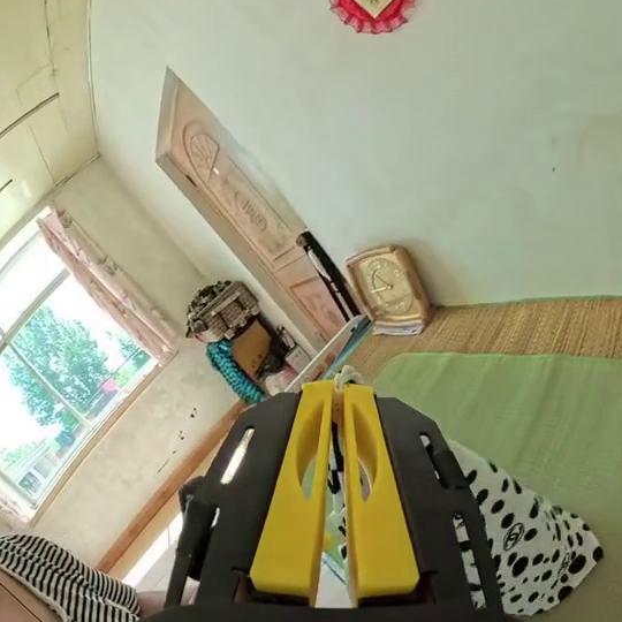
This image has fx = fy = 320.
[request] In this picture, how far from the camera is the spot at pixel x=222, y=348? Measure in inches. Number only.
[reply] 108.5
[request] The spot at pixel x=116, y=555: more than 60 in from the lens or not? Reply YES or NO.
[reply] YES
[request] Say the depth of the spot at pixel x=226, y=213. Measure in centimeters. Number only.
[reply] 237.0
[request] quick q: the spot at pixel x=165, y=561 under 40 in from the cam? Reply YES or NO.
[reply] NO
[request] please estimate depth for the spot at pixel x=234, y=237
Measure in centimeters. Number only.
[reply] 248.2
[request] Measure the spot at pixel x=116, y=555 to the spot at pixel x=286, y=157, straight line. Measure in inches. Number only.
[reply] 155.2
